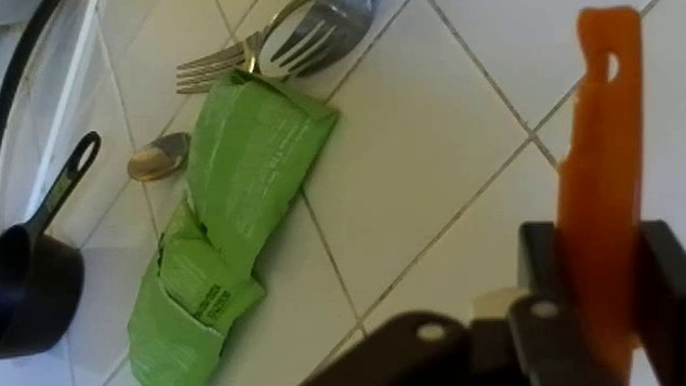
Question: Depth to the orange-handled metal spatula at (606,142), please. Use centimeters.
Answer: 15.1 centimeters

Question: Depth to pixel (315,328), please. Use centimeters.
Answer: 37.4 centimeters

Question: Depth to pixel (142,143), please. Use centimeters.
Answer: 56.3 centimeters

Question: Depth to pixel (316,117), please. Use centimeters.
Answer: 39.3 centimeters

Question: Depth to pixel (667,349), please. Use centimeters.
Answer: 13.9 centimeters

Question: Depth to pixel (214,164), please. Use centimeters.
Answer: 43.0 centimeters

